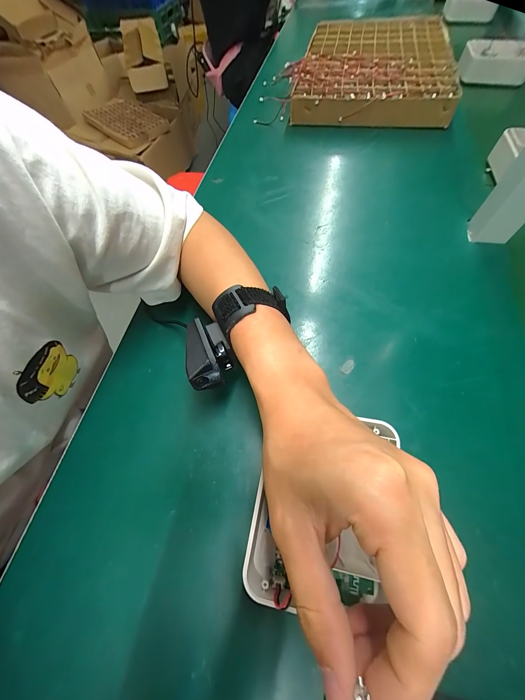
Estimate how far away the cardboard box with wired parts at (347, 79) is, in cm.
56.5
